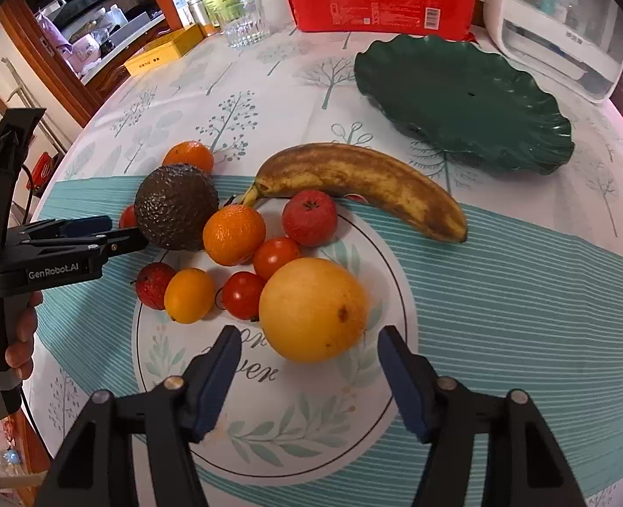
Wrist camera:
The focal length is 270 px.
**Question:** Guess how far point <220, 178> is from the lens. Report lengths in centimetres.
**Answer:** In camera coordinates, point <220, 178> has a depth of 21.3 centimeters.

**Question:** Need depth of the green plate @ <460, 99> from the camera. Report lengths in centimetres.
**Answer:** Judging by eye, the green plate @ <460, 99> is 20.3 centimeters from the camera.

**Question:** Find the depth of the large yellow orange @ <314, 308>. Report lengths in centimetres.
**Answer:** In camera coordinates, the large yellow orange @ <314, 308> has a depth of 11.2 centimeters.

**Question:** Camera-to-white plate @ <308, 430> range in centimetres?
**Answer:** The white plate @ <308, 430> lies at roughly 12.9 centimeters from the camera.

